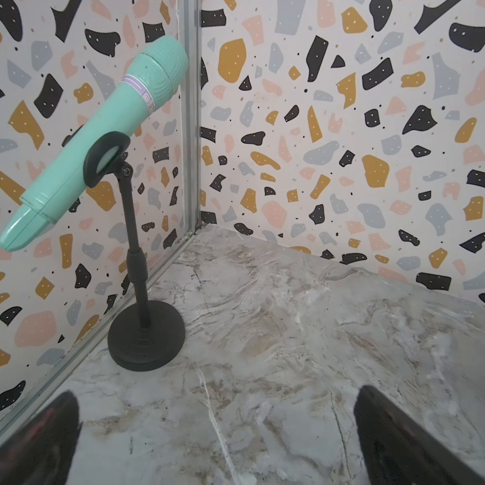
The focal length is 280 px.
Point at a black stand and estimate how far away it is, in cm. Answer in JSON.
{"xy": [147, 331], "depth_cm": 41.3}
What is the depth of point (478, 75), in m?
0.39
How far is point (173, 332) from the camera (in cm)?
42.1
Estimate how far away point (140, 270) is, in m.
0.35
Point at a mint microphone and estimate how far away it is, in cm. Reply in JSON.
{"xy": [150, 83], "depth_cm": 25.3}
